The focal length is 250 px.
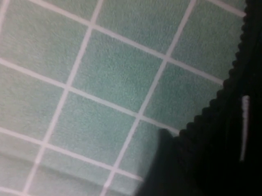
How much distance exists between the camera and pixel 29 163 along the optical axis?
0.528 ft

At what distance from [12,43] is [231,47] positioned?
5.08 inches

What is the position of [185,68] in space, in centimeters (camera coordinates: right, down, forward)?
(3.4, -2.1, 15.1)

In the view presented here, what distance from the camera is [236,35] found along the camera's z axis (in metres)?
0.149

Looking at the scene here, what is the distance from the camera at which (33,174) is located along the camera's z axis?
163mm

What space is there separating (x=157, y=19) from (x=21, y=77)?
87 mm

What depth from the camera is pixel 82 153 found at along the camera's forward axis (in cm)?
16.1

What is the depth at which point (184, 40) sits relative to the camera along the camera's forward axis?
148 millimetres

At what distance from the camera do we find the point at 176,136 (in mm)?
163

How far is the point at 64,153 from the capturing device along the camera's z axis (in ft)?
0.527

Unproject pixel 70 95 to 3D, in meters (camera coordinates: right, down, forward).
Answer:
(-0.036, -0.005, 0.152)

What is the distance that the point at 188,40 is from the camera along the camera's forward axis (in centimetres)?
14.8

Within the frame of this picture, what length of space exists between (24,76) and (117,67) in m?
0.056

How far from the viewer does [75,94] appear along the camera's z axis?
0.152 meters

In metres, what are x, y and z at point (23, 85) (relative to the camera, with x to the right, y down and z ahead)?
(-0.063, -0.010, 0.150)

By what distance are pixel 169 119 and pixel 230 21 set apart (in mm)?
69

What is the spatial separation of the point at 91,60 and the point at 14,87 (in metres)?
0.048
